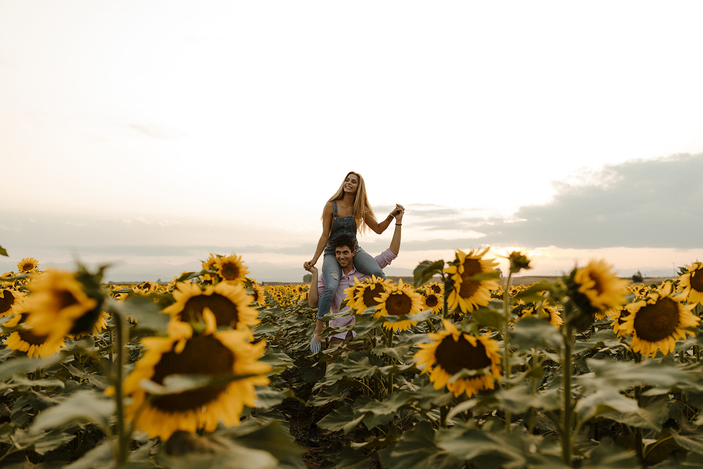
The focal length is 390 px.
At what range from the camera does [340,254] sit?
6.67 meters

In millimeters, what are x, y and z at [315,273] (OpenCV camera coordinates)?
(-574, 627, 6320)

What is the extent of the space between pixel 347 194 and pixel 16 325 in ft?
19.4

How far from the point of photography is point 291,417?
6.63 metres

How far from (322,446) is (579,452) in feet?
14.4

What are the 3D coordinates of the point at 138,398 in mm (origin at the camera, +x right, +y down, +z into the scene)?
(-719, 551, 1329)

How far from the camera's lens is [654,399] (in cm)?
261

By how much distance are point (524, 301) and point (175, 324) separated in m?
1.80

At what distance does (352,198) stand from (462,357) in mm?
6214

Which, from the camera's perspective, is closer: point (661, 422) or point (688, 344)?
point (661, 422)

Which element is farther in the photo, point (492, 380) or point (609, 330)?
point (609, 330)

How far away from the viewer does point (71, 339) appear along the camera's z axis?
13.3ft

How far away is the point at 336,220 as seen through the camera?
290 inches

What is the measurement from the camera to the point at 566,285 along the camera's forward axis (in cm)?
172

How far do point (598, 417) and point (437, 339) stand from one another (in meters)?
1.36

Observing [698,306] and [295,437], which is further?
[295,437]

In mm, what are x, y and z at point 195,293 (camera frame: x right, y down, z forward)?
(-839, 319, 2123)

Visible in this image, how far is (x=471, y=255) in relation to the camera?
2.59 metres

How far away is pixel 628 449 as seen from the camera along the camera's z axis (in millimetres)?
2648

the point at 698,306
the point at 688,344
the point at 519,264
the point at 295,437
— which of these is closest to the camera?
the point at 519,264

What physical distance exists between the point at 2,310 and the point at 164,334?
362 cm

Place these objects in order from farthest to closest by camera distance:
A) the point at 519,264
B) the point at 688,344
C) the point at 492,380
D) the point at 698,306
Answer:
the point at 698,306 > the point at 688,344 > the point at 519,264 > the point at 492,380

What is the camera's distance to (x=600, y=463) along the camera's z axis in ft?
5.01
